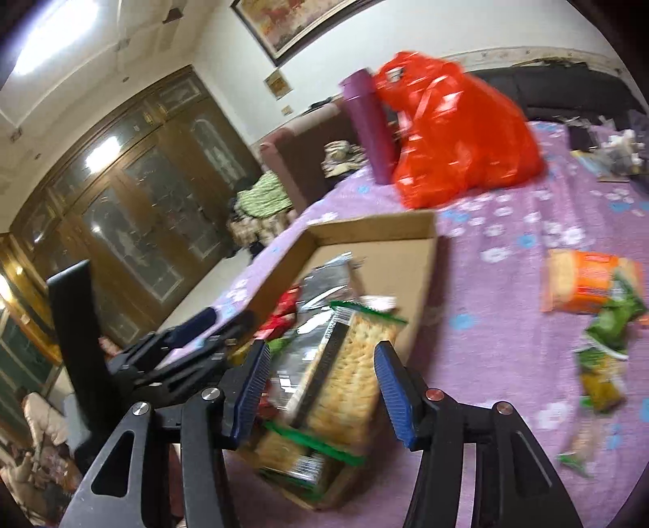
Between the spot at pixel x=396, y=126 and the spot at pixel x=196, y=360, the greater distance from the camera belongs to the spot at pixel x=396, y=126.
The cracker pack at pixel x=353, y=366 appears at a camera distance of 14.8 cm.
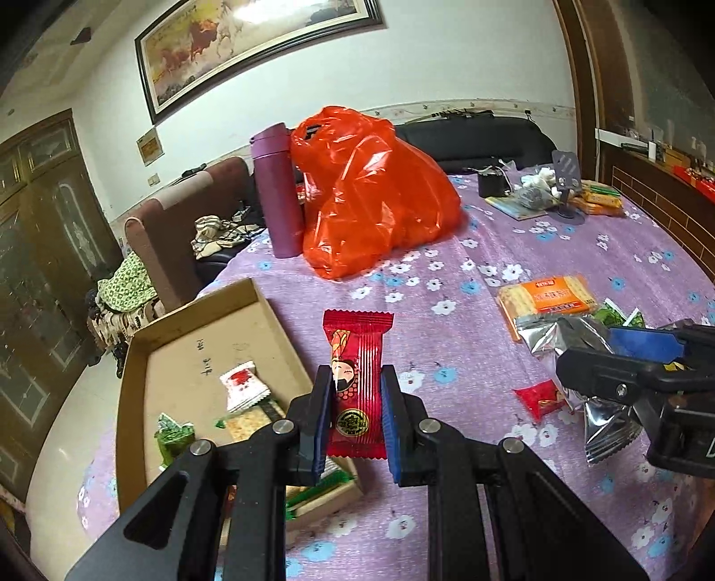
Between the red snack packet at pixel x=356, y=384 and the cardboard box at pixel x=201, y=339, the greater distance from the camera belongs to the cardboard box.
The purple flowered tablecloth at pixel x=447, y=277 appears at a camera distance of 32.3 cm.
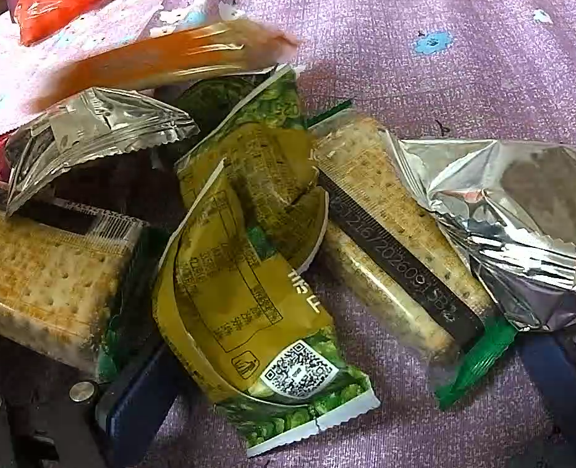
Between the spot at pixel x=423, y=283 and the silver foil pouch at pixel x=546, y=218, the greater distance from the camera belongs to the spot at pixel x=423, y=283.
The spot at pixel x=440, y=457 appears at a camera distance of 8.7 cm.
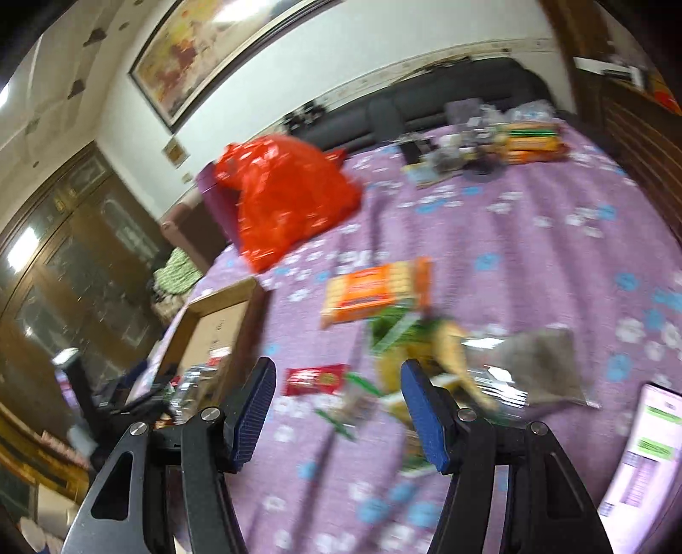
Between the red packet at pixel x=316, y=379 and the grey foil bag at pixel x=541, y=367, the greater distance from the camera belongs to the red packet.
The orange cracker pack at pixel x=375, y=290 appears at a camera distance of 27.1 cm.
